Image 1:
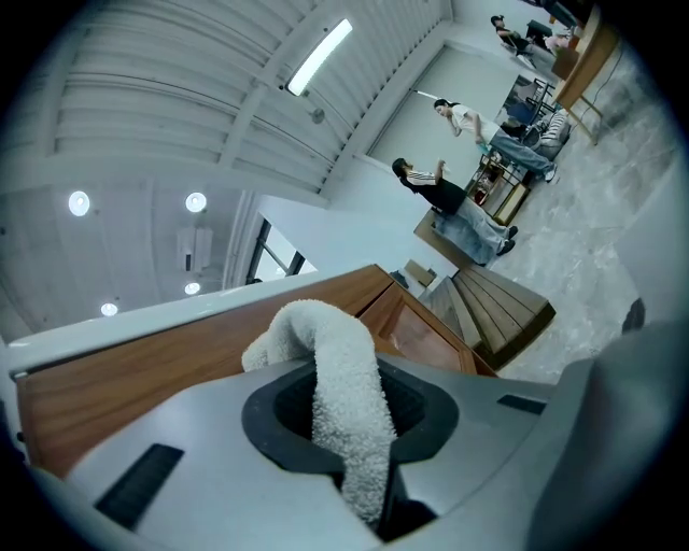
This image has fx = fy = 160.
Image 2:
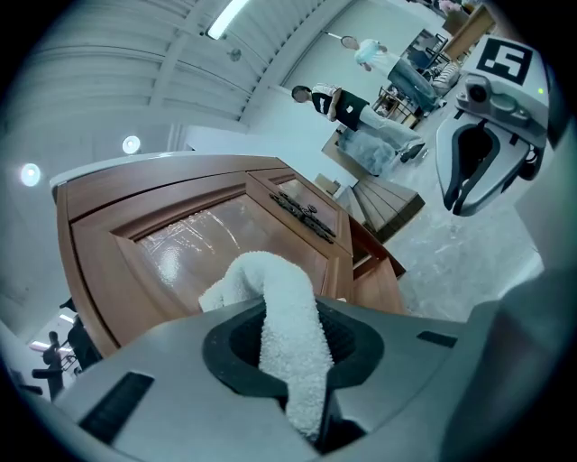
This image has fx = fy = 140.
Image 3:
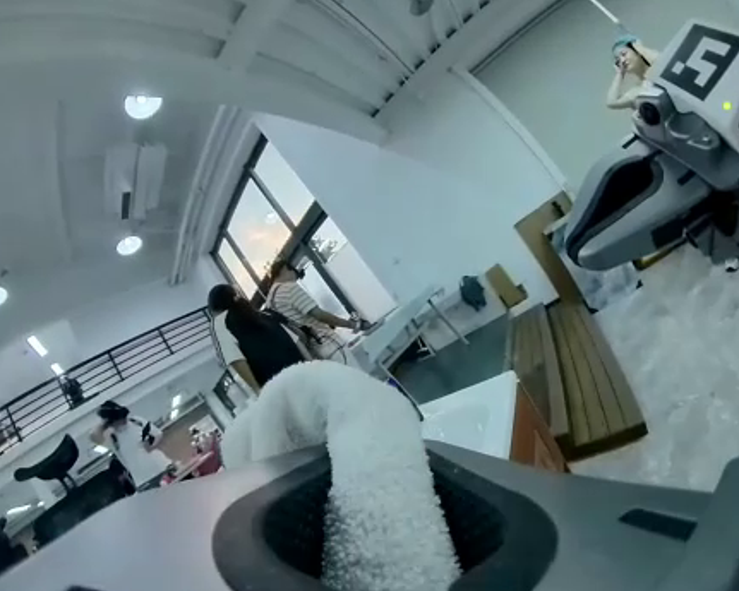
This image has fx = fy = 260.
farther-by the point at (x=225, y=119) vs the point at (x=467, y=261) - 24 inches
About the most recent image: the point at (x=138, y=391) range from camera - 172 inches
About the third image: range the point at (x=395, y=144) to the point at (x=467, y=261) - 65 inches
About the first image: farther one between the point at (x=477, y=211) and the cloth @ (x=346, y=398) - The point at (x=477, y=211)
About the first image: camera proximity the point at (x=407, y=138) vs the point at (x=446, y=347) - The point at (x=446, y=347)
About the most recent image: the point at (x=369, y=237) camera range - 140 inches
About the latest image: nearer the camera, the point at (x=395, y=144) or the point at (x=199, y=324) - The point at (x=395, y=144)
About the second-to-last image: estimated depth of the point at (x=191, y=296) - 3 inches
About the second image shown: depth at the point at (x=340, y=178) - 101 inches
